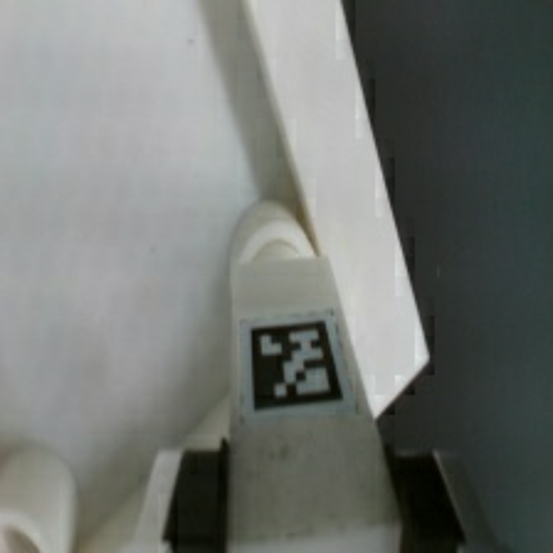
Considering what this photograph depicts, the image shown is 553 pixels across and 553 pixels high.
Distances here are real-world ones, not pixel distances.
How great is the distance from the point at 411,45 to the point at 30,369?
172mm

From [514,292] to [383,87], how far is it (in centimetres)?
8.8

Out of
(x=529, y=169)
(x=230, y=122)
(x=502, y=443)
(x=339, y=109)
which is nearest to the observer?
(x=339, y=109)

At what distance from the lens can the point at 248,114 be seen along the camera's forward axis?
0.154m

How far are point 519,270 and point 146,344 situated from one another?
17.2 centimetres

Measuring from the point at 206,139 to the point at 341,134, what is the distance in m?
0.054

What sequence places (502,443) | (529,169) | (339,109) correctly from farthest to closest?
(502,443)
(529,169)
(339,109)

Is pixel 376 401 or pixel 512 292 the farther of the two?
pixel 512 292

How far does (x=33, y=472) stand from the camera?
0.505 feet

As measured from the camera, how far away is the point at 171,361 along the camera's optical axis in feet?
0.542

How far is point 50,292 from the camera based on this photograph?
154 millimetres

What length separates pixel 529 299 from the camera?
7.45 inches

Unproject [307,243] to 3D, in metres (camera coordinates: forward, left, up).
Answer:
(0.143, -0.010, 0.006)

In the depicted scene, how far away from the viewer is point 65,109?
0.145 meters

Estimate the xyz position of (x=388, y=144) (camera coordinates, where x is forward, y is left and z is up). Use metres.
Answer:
(0.167, -0.046, 0.031)

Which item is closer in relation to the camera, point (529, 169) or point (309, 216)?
point (309, 216)

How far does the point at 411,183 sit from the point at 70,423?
0.156m

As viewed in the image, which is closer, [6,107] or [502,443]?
[6,107]

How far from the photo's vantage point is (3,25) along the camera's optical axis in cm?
13.6

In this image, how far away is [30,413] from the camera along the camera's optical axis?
0.526 ft

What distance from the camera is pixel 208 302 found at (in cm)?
16.3

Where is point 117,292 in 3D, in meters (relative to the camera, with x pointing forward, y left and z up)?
(0.158, 0.066, -0.005)

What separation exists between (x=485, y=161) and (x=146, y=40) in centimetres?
14.5
